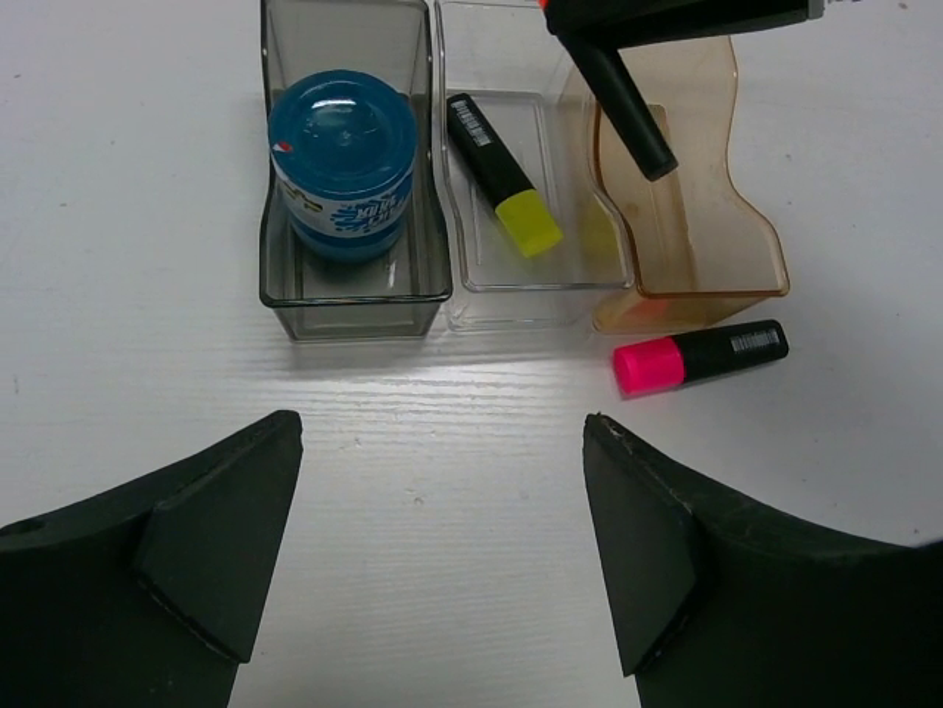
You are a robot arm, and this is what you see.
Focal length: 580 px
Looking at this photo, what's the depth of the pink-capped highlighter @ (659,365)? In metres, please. Depth: 0.310 m.
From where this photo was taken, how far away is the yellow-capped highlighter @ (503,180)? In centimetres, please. 32.0 cm from the camera.
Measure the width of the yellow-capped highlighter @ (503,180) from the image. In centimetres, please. I'd estimate 2.5 cm.
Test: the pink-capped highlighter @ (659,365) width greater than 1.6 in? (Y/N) N
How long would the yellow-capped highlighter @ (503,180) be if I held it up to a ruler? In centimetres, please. Somewhere around 10.5 cm.
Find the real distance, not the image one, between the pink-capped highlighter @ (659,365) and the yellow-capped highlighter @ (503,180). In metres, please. Approximately 0.132 m.
